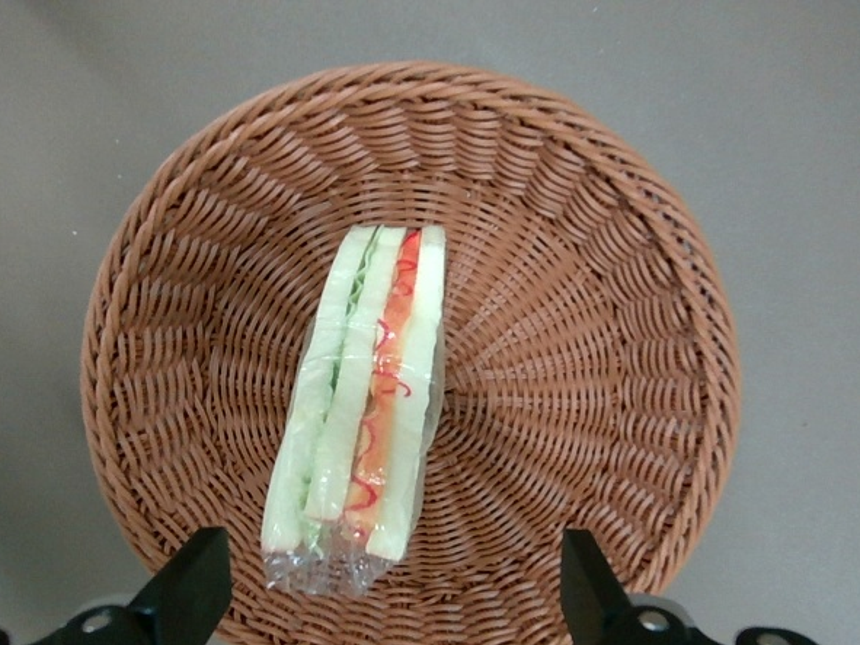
[request] Straight-line distance, gripper fingertips to the sandwich seen at (358, 402) (m)? Return JSON.
[reply] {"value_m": 0.059}
